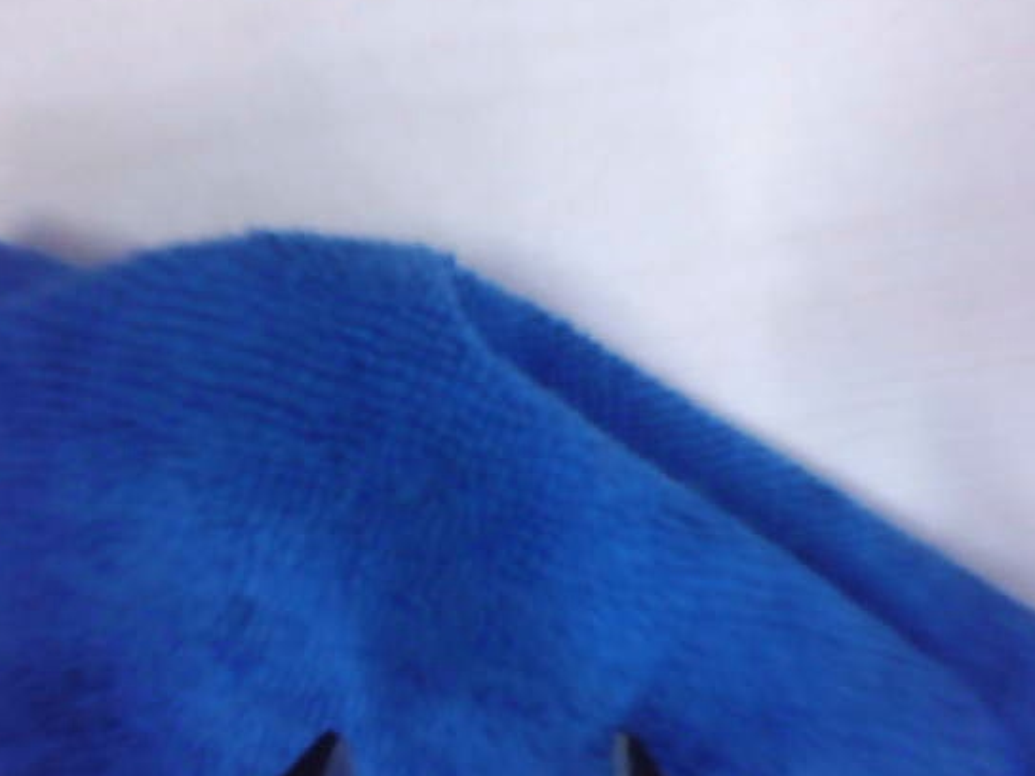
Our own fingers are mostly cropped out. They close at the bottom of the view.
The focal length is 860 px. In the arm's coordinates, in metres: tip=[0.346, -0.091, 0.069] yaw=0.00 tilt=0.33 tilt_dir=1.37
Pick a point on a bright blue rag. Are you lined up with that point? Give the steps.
Bright blue rag: pixel (284, 487)
Where the gripper would land: (484, 655)
Offset right in the picture ≈ -0.026 m
Offset up in the picture ≈ 0.022 m
Picture right, in the arm's axes = (cos(yaw), sin(yaw)) = (cos(0.00), sin(0.00)) = (1.000, 0.000)
Picture up, in the arm's axes = (-sin(yaw), cos(yaw)) = (0.000, 1.000)
Move = offset right × picture right + offset up × picture up = -0.026 × (1.000, 0.000) + 0.022 × (0.000, 1.000) = (-0.026, 0.022) m
Goal = tip + move = (0.346, -0.091) + (-0.026, 0.022) = (0.320, -0.069) m
Distance to move = √((-0.026)² + 0.022²) = 0.034 m
Lined up (within 0.02 m)? 0.034 ≥ 0.02, so no
